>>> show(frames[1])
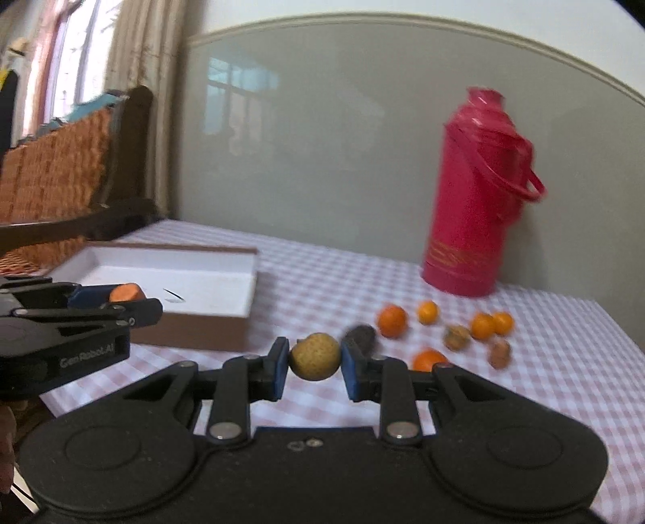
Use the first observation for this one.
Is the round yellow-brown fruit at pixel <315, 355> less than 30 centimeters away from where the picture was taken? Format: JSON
{"value": true}

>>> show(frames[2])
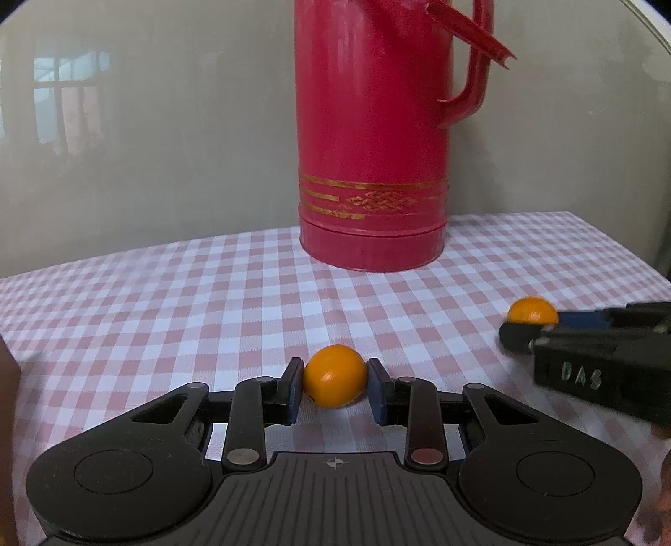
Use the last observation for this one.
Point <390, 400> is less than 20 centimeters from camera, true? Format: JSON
{"value": true}

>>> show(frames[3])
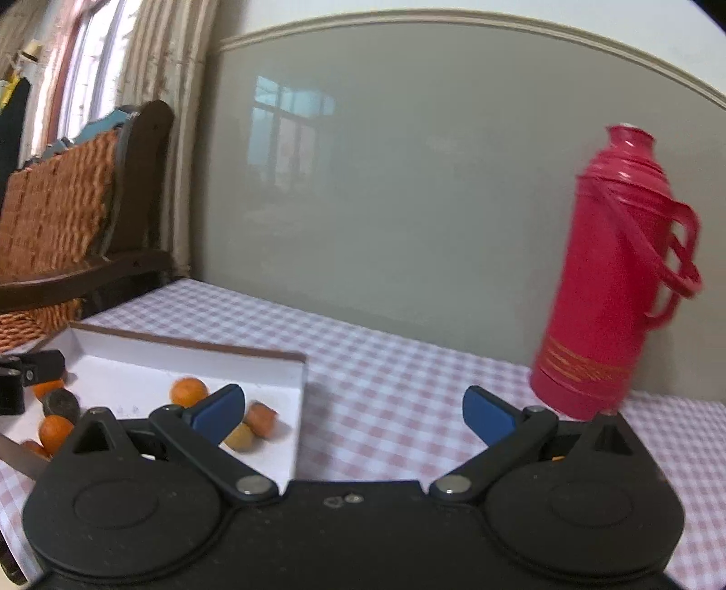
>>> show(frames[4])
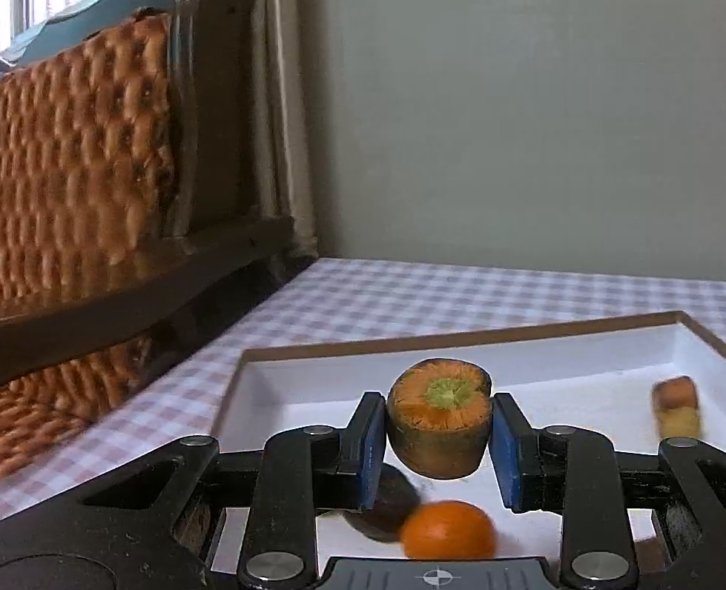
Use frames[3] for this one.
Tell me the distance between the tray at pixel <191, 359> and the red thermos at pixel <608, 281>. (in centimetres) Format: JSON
{"value_cm": 47.8}

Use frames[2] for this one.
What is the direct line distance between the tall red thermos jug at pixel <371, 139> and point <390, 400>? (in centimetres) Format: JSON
{"value_cm": 19.2}

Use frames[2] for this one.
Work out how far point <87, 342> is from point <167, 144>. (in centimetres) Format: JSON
{"value_cm": 24.6}

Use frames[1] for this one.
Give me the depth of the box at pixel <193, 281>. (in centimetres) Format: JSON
{"value_cm": 43.7}

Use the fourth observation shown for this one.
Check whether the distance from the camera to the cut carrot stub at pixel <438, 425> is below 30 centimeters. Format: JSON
{"value": true}

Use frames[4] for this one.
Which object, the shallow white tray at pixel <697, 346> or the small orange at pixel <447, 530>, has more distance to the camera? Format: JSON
{"value": "shallow white tray"}

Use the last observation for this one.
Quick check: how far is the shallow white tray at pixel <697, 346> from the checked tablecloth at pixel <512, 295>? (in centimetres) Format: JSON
{"value_cm": 23.4}

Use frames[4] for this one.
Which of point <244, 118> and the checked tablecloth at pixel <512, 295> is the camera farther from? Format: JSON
{"value": "point <244, 118>"}

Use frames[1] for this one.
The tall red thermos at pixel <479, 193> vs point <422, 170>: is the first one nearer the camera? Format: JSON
{"value": true}

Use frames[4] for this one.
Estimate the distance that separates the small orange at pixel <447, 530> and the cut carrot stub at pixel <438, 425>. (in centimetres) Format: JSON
{"value_cm": 10.8}

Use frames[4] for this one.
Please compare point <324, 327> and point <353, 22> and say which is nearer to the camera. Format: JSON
{"value": "point <324, 327>"}

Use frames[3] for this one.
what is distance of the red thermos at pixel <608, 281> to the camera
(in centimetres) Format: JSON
{"value_cm": 30.1}

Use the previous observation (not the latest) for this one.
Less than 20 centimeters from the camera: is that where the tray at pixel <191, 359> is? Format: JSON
{"value": false}

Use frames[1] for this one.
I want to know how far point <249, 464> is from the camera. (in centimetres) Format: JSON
{"value_cm": 4.7}

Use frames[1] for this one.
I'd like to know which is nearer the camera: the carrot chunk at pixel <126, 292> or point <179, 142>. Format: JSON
{"value": "carrot chunk at pixel <126, 292>"}

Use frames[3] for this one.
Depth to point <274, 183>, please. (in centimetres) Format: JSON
{"value_cm": 59.4}

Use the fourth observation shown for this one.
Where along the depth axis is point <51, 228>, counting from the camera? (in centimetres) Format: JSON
{"value_cm": 68.6}

